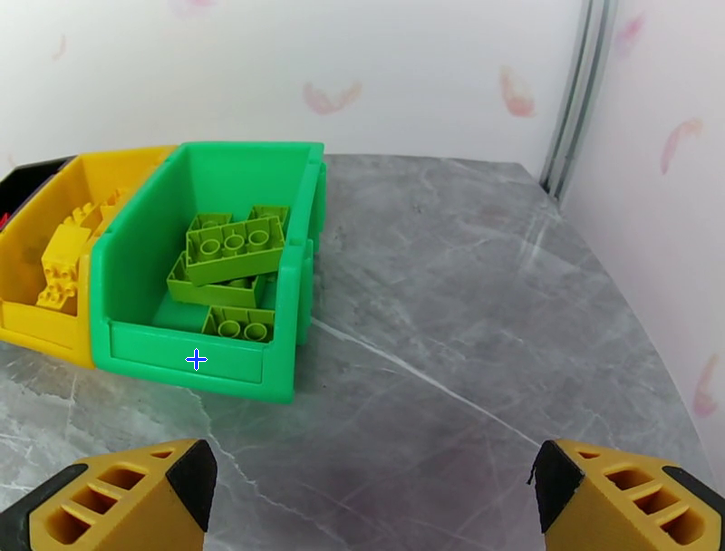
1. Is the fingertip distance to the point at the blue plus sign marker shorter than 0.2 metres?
yes
